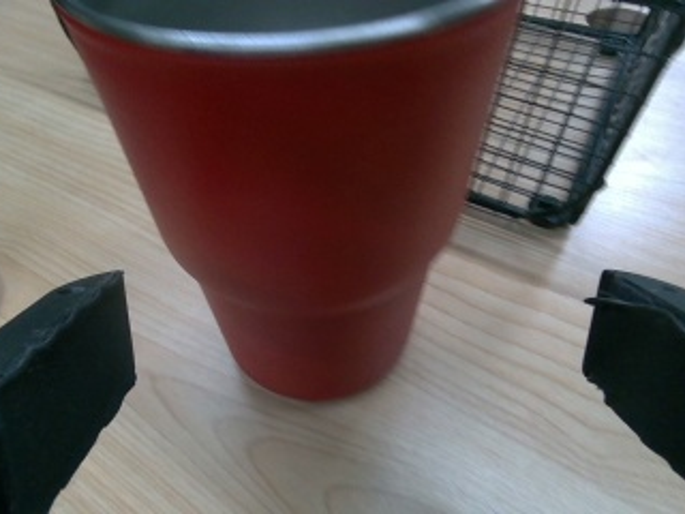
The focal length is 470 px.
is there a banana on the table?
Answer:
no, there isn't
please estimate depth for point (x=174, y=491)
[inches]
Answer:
approx. 5.7 in
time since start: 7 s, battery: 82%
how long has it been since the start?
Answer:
it's been 7 seconds since the start.
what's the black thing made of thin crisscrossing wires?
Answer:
a wire basket
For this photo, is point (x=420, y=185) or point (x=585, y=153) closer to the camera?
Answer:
point (x=420, y=185)
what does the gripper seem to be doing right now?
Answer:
it looks like it's lining up to grab a red cup.
